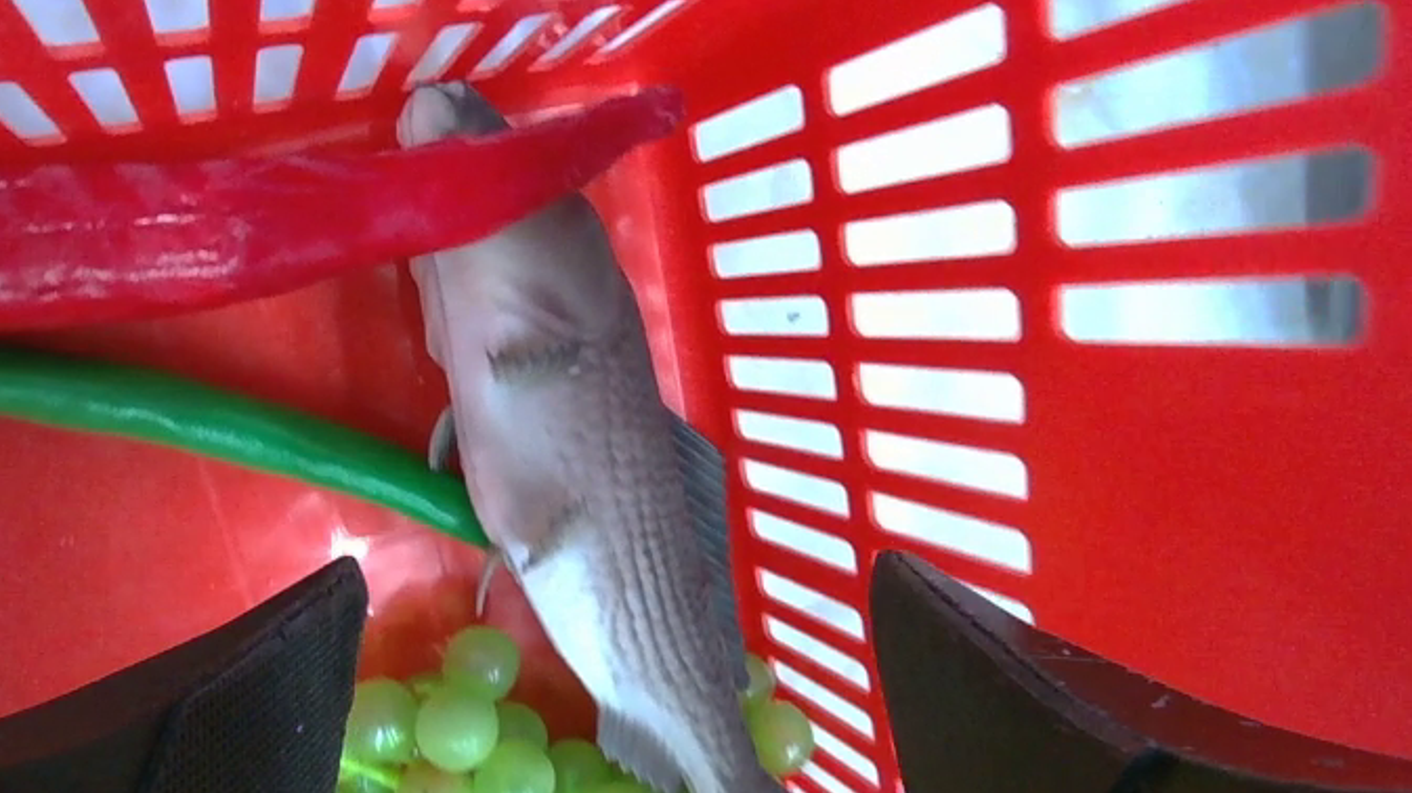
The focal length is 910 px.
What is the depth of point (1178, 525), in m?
0.134
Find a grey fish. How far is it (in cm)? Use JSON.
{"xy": [588, 449], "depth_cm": 18.8}
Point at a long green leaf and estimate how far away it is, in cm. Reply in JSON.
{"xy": [97, 399], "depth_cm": 17.7}
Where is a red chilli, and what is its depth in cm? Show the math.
Location: (202, 217)
Edge pixels: (222, 158), (238, 300)
Size in pixels = sqrt((238 - 222)**2 + (300 - 158)**2) = 143 px
Physical size ~ 2.5 cm
Depth = focal length * physical size / size in pixels = 910 * 2.5 / 143 = 15.9 cm
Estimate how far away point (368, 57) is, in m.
0.156
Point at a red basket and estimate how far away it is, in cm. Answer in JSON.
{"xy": [1188, 500], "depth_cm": 13.1}
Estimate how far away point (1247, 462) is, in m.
0.122
